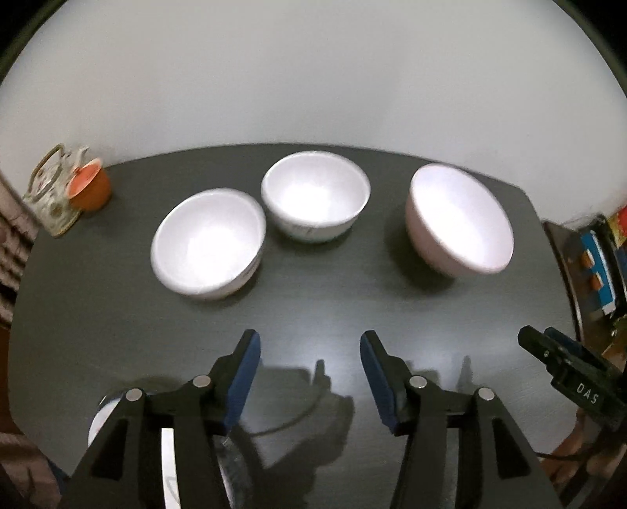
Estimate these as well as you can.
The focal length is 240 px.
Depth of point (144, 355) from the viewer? Estimated at 20.9 centimetres.
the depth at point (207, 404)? It's roughly 6.7 centimetres from the lens.
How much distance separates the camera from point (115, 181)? 32.2 centimetres, roughly.
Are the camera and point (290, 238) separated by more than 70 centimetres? No
